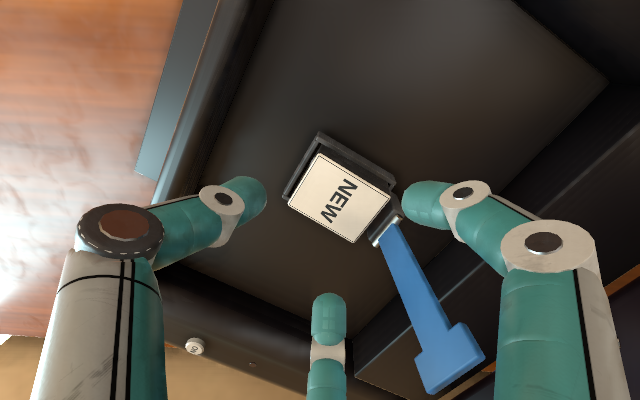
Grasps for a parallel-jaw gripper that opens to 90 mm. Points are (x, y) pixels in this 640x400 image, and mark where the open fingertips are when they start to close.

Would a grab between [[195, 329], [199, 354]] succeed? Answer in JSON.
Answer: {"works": true}

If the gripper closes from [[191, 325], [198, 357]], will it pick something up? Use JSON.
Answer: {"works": true}

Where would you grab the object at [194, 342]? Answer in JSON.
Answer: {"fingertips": [[174, 334], [218, 350]]}

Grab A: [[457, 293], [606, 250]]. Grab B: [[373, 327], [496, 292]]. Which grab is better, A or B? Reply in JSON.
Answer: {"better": "B", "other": "finger_hits_object"}

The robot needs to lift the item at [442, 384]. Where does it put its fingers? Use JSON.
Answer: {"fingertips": [[383, 354], [467, 245]]}

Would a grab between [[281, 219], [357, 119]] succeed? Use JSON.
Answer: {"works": true}

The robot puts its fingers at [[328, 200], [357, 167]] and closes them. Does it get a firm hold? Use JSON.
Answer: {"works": false, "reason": "too_narrow"}

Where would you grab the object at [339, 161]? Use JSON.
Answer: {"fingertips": [[315, 224], [369, 132]]}

